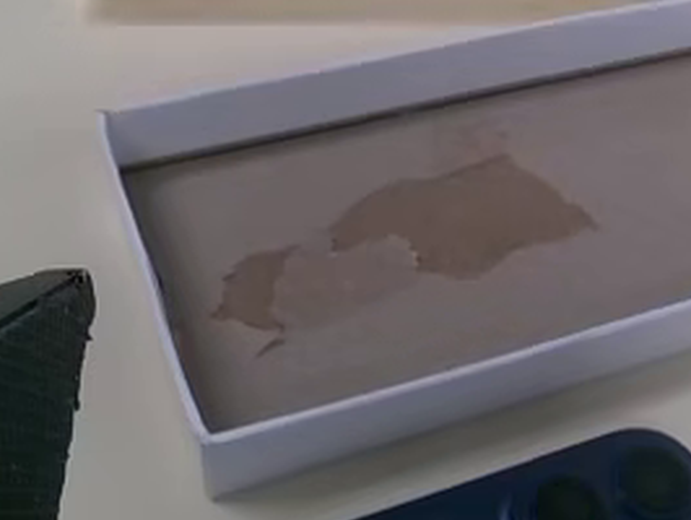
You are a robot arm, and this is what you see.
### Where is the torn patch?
The torn patch is on the bottom inside the white box.

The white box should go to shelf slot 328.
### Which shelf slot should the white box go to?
The white box should go to shelf slot 328.

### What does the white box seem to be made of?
Cardboard

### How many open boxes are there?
One

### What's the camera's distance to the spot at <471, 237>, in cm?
approximately 23.4 centimeters

